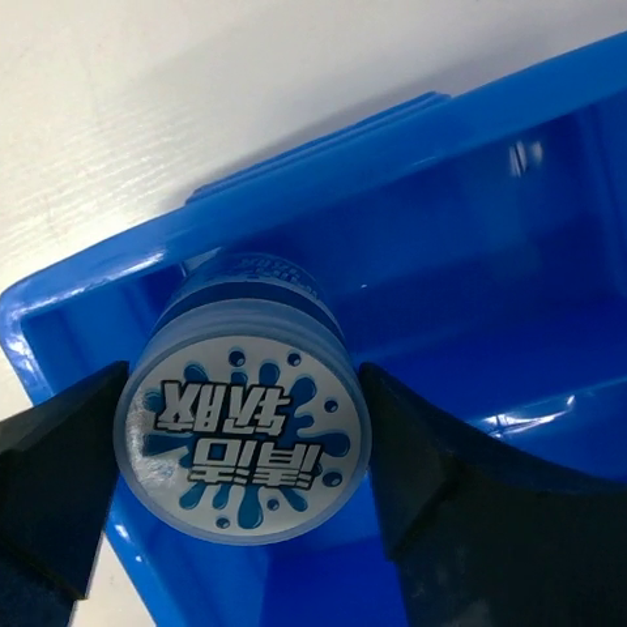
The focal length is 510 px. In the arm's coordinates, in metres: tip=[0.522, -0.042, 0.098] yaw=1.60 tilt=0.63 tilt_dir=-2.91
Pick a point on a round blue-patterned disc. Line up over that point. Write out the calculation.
Round blue-patterned disc: at (242, 431)
Going straight down, the gripper lands at: (243, 375)
Offset right in the image ~ 0.005 m
Offset up in the image ~ -0.003 m
Image right, in the arm's axes = (cos(yaw), sin(yaw)) = (cos(1.60), sin(1.60)) = (-0.029, 1.000)
Image up, in the arm's axes = (-sin(yaw), cos(yaw)) = (-1.000, -0.029)
Move = offset right * image right + offset up * image up = 0.005 * (-0.029, 1.000) + (-0.003) * (-1.000, -0.029) = (0.003, 0.005) m
Goal = tip + move = (0.522, -0.042) + (0.003, 0.005) = (0.525, -0.037) m
Length of the move = sqrt(0.003**2 + 0.005**2) = 0.006 m
Already lined up (within 0.02 m)? 0.006 < 0.02, so yes
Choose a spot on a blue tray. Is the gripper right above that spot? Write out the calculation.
Blue tray: at (514, 196)
Going straight down, the gripper lands at: (243, 375)
Offset right in the image ~ 0.090 m
Offset up in the image ~ 0.049 m
Image right, in the arm's axes = (cos(yaw), sin(yaw)) = (cos(1.60), sin(1.60)) = (-0.029, 1.000)
Image up, in the arm's axes = (-sin(yaw), cos(yaw)) = (-1.000, -0.029)
Move = offset right * image right + offset up * image up = 0.090 * (-0.029, 1.000) + 0.049 * (-1.000, -0.029) = (-0.052, 0.089) m
Goal = tip + move = (0.522, -0.042) + (-0.052, 0.089) = (0.470, 0.047) m
Length of the move = sqrt((-0.052)**2 + 0.089**2) = 0.103 m
Lined up (within 0.02 m)? 0.103 >= 0.02, so no
